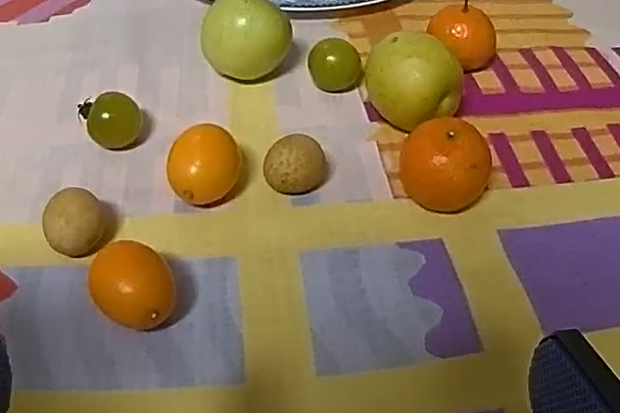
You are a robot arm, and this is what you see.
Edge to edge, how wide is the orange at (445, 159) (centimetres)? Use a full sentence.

A gripper closing on the orange at (445, 159) needs an opening of about 4.0 centimetres.

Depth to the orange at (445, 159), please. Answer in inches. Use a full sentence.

From the viewpoint of this photo, the orange at (445, 159) is 10.2 inches away.

